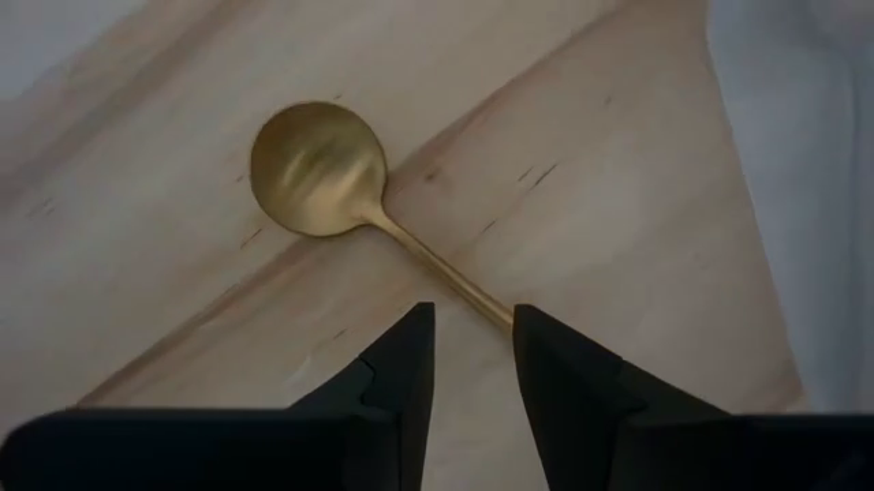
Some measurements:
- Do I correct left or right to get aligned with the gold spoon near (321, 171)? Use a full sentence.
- With respect to the fingers, the gold spoon near (321, 171) is located on the left.
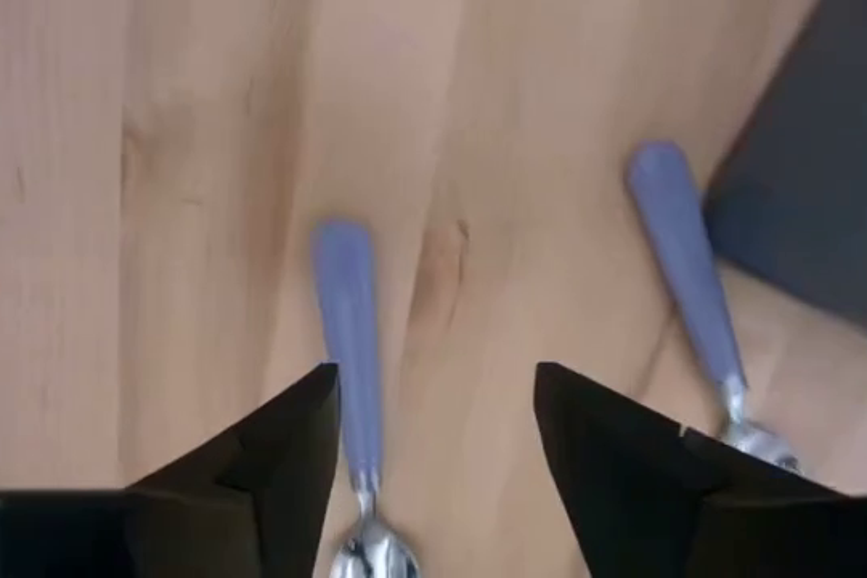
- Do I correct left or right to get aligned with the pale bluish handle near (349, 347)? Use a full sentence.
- With respect to the fingers, the pale bluish handle near (349, 347) is located on the left.
